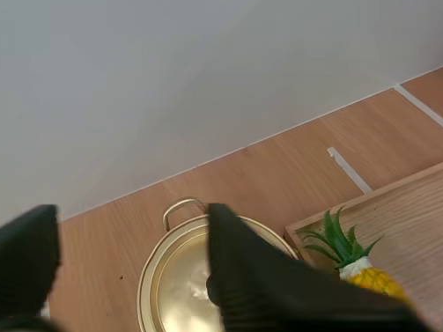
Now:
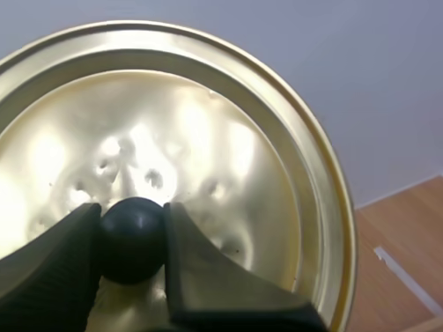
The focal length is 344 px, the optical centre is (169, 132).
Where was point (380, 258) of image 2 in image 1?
[331, 155]
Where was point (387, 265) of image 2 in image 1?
[336, 161]
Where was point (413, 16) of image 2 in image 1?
out of view
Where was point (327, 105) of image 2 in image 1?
[289, 21]
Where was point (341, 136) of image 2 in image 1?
[302, 51]
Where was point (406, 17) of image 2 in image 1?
out of view
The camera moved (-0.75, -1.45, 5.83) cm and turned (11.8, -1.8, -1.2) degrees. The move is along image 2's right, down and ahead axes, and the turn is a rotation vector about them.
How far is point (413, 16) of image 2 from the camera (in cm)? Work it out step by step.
Same point in image 1: out of view, so can't triangulate
Estimated depth ≈ 31.0 cm
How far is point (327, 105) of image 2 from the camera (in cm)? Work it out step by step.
Same point in image 1: (289, 21)
Lens distortion: small
Corrected for the turn = (289, 21) rotated by (-11.8, 1.8, 1.2) degrees = (297, 97)
Disparity in x = 297 - 327 = -30 px
Pixels from centre = 297 - 169 = 128 px
Depth = (focal length × move right - pixels from centre × move ahead) / disparity = (344 × (-0.75) - 128 × 5.83) / (-30) = (-258 - 746.24) / (-30) = -1004.24 / (-30) = 33.5 cm
